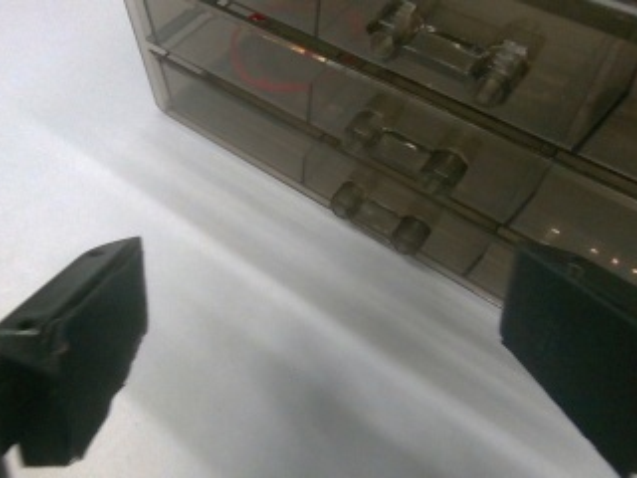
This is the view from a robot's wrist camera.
If you measured straight from the spot at x=253, y=58 to the spot at x=405, y=96 with a ruler, what would you get, in cm? 5.4 centimeters.
Is the spot at x=558, y=24 or the spot at x=26, y=222 the nearer one? The spot at x=558, y=24.
At what distance from the camera does the spot at x=434, y=303 appear, in cm? 16.2 centimeters.
